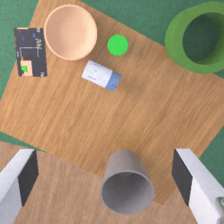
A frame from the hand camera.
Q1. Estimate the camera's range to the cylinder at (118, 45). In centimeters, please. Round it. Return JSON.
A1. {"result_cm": 32}

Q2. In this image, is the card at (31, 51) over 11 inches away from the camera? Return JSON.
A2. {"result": true}

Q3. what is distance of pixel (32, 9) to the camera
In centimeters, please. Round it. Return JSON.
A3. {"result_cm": 32}

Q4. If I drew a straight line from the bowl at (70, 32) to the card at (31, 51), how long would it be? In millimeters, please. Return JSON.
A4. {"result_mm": 81}

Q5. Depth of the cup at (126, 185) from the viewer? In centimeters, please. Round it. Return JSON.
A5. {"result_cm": 42}

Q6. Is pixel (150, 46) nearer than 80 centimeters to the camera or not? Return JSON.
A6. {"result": true}

